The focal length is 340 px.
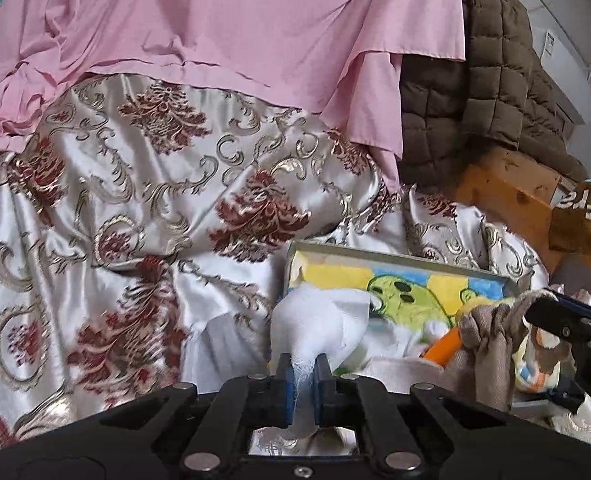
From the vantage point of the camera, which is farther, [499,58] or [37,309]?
[499,58]

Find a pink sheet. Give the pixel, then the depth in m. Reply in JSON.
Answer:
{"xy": [226, 23], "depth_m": 0.752}

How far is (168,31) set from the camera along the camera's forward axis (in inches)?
27.96

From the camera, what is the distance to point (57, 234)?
1.068ft

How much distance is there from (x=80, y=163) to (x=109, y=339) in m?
0.249

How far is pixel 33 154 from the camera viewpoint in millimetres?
378

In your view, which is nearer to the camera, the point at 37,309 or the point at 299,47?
the point at 37,309

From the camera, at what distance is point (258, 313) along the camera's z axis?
13.73 inches

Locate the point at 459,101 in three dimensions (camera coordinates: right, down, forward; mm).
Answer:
(386, -345, 713)

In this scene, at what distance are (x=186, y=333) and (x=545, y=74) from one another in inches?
45.25

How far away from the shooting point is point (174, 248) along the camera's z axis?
388mm

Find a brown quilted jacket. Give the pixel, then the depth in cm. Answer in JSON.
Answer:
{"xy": [492, 83], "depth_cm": 61.1}

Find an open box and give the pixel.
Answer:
(396, 253)

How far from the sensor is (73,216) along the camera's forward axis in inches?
13.33

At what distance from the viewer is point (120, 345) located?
23.6 cm

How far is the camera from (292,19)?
830 millimetres

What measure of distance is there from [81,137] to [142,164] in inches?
4.40

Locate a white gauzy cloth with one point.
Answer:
(322, 321)

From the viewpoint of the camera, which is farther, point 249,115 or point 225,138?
point 249,115

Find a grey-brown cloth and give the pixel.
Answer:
(487, 344)

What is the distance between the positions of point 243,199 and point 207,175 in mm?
85

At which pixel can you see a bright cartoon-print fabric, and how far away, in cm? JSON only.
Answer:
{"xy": [409, 301], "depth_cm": 42.7}

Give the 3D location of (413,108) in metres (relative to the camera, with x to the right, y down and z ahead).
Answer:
(0.283, -0.327, 0.764)
